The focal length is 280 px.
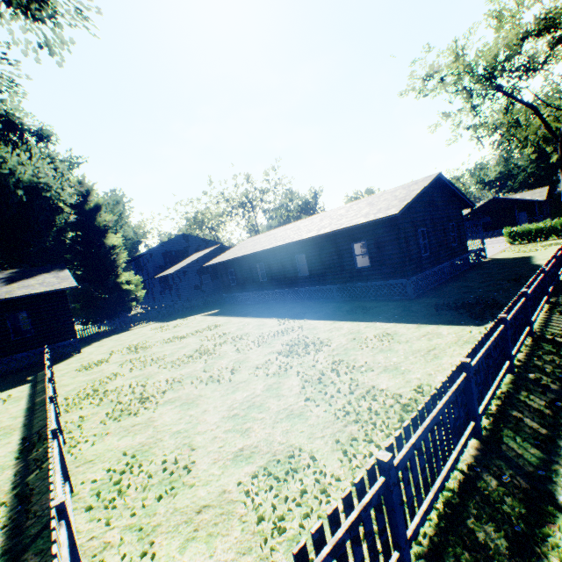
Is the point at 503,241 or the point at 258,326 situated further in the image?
the point at 503,241

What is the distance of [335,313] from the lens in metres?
15.2

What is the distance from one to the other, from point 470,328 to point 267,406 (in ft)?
23.0

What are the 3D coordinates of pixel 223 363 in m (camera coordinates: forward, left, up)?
(10.66, 2.18, -3.15)

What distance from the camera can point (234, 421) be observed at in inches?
253

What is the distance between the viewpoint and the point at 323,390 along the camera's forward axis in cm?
704

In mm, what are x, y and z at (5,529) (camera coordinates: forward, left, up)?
(4598, 4504, -4059)

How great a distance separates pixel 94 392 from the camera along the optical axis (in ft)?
33.8

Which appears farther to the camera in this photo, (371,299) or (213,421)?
(371,299)

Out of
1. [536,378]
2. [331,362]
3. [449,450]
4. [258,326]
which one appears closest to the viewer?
[449,450]

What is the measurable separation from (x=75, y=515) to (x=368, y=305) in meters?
14.0

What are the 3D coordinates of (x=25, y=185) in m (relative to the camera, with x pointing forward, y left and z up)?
(26.55, 24.18, 9.00)

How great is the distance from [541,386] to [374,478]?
4931mm

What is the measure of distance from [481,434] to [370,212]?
1349 centimetres

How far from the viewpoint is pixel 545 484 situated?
350cm

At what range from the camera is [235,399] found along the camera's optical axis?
754 centimetres

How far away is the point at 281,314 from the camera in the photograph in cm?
1802

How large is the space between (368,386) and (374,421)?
54.2 inches

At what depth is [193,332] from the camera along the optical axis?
18188 mm

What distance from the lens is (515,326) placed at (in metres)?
6.82

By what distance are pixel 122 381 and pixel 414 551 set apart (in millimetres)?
11134

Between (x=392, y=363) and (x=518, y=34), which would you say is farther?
(x=518, y=34)

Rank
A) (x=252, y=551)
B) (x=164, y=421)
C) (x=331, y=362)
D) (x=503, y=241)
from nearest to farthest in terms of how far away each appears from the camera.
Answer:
(x=252, y=551) → (x=164, y=421) → (x=331, y=362) → (x=503, y=241)
